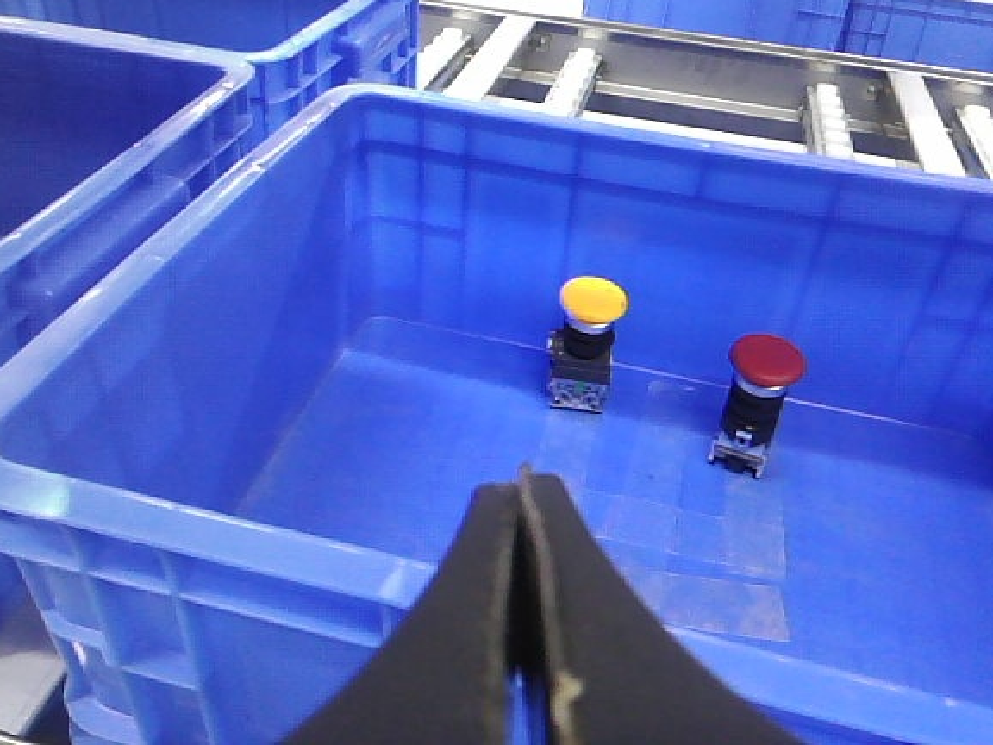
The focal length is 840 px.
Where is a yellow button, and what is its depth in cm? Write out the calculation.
Location: (595, 300)
Endpoints: (561, 300), (626, 300)
Span in the image = 626 - 561 = 65 px
Physical span: about 3.5 cm
Distance from the camera = focal length * physical span / span in the image = 840 * 3.5 / 65 = 45.2 cm
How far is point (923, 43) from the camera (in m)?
1.275
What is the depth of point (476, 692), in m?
0.068
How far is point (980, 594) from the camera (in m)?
0.405
